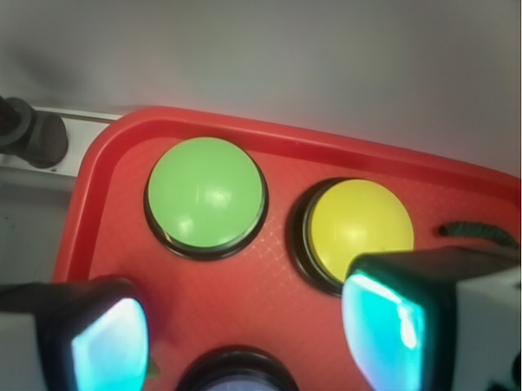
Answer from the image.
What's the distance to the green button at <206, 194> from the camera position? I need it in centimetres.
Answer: 16.2cm.
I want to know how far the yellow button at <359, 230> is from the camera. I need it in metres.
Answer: 0.166m.
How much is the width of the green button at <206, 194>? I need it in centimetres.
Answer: 7.6cm.
